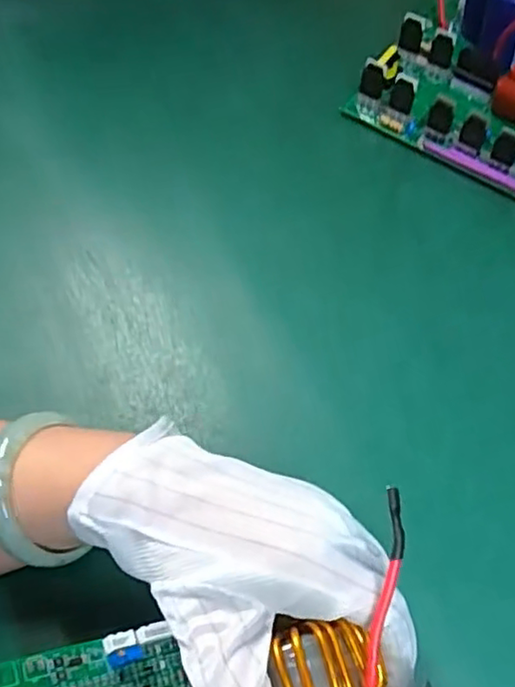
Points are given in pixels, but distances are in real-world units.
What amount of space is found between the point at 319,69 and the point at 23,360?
0.939 ft

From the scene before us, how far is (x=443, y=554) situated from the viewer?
0.307 metres

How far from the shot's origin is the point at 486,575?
0.301m

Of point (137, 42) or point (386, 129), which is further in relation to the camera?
point (137, 42)

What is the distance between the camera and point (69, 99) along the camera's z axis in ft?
1.633

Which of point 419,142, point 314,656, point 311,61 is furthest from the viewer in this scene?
point 311,61

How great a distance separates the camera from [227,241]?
1.385ft

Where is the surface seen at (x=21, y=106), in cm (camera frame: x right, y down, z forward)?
(-16.0, -15.7, 49.7)

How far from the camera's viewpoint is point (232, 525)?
0.237 m

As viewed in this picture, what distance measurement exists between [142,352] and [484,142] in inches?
10.07

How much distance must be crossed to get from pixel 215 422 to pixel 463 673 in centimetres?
18.6

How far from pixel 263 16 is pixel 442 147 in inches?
6.72

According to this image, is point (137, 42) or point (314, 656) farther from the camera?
point (137, 42)

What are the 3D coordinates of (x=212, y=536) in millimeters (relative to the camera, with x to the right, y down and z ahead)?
(-17, 75, 237)

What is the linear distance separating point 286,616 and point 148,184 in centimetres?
31.9

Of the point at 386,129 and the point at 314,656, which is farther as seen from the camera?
the point at 386,129

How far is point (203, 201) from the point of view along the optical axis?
0.440 m

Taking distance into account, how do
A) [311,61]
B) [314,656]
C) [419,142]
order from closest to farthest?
[314,656] < [419,142] < [311,61]

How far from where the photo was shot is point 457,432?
338 mm

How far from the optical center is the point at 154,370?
377 millimetres

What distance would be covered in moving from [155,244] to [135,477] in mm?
216

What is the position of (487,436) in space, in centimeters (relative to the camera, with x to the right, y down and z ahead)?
(12.8, 5.2, 33.5)

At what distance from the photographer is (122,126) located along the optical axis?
479 millimetres
